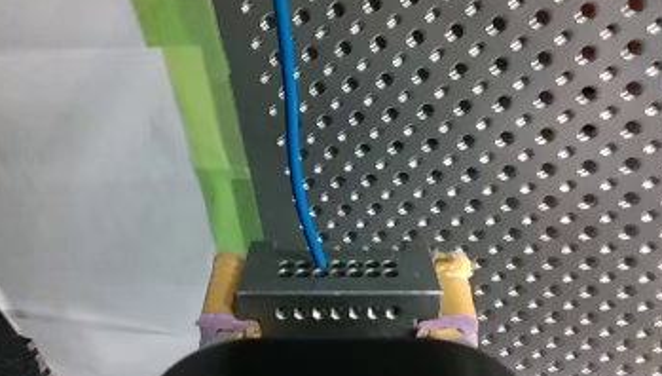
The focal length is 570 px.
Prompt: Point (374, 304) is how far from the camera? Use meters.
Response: 0.112 m

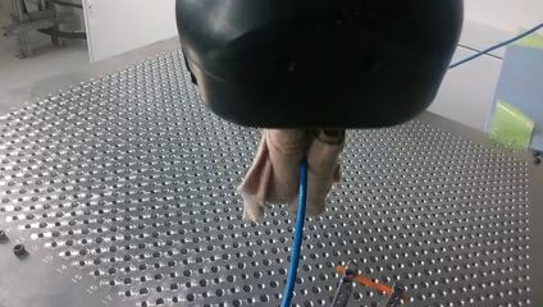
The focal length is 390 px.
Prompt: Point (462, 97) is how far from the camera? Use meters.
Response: 1.144 m

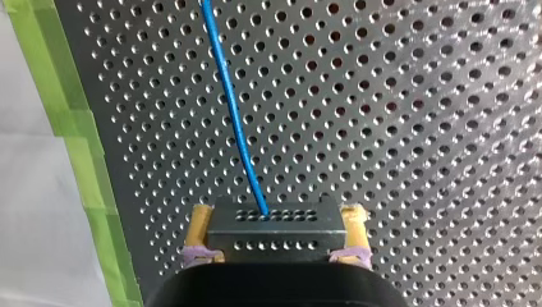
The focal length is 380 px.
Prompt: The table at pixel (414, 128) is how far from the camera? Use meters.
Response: 0.317 m

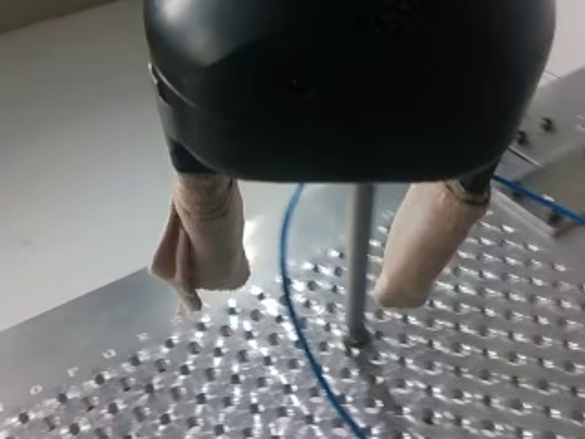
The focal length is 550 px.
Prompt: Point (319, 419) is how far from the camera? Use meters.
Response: 0.272 m

